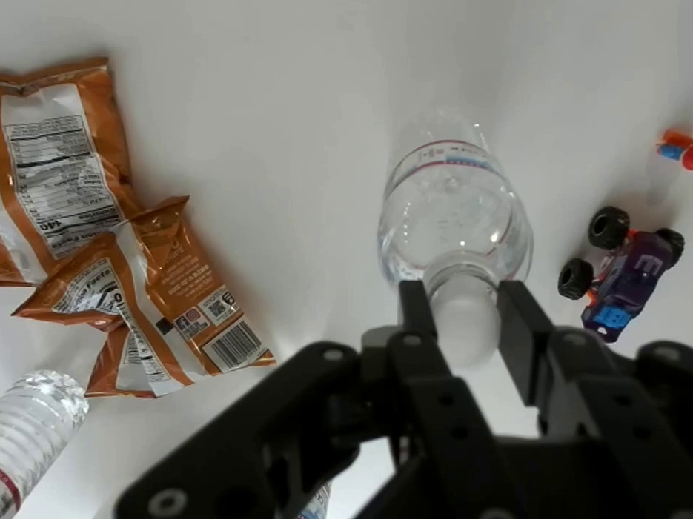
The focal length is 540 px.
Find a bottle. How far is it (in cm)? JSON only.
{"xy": [454, 231], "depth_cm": 20.8}
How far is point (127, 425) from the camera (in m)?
0.47
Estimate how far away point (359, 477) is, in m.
0.47
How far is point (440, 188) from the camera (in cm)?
21.2
